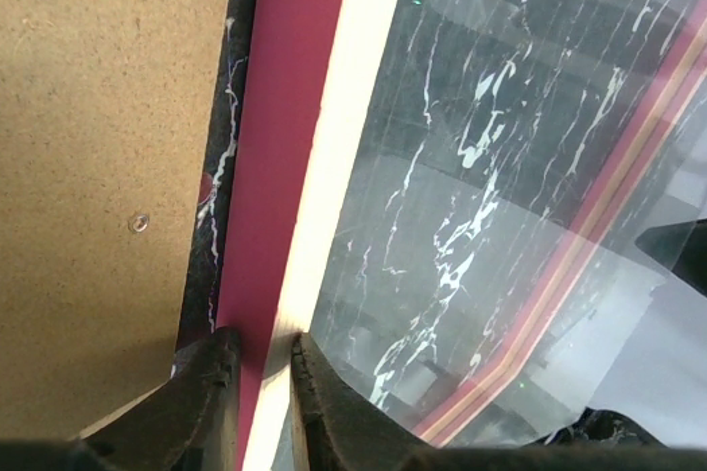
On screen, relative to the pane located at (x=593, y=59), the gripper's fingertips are lower.
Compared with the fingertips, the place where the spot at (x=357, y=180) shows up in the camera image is higher.
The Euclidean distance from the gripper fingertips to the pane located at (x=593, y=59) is 19.3 centimetres.
